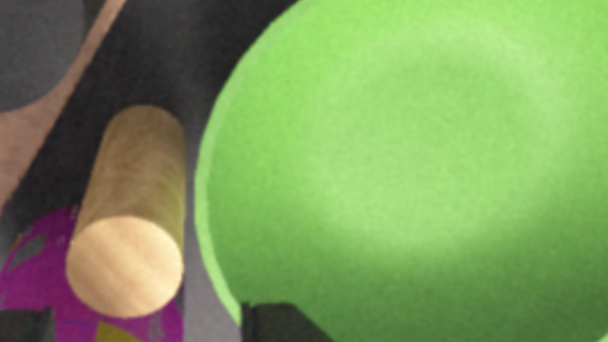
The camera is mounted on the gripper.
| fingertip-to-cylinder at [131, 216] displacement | left by 0.2 inches; up by 0.0 inches; forward by 1.4 inches |
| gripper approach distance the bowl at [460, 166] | 3.8 inches |
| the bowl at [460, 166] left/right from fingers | right by 3.2 inches |
